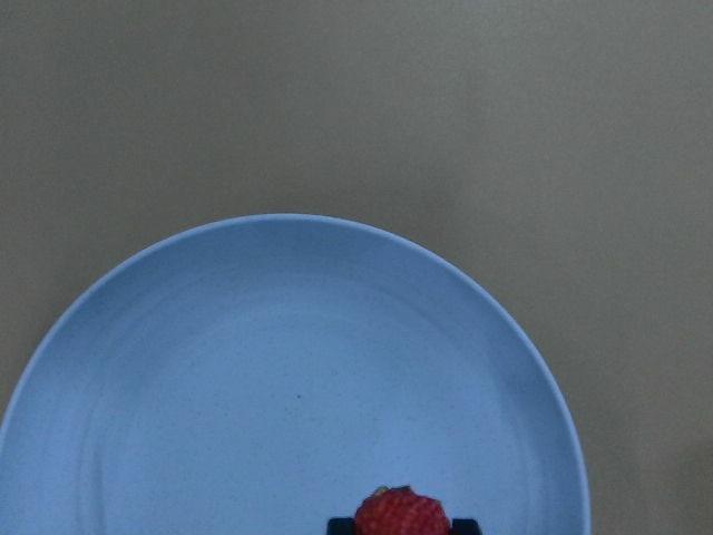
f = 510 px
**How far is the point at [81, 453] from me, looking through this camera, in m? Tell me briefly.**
It's roughly 0.21 meters from the lens.

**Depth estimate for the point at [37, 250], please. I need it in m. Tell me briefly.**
0.23 meters.

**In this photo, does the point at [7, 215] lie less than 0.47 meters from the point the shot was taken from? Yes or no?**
Yes.

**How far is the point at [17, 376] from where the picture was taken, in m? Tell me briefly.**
Depth: 0.23 meters.

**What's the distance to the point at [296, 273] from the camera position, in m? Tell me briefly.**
The depth is 0.22 meters.

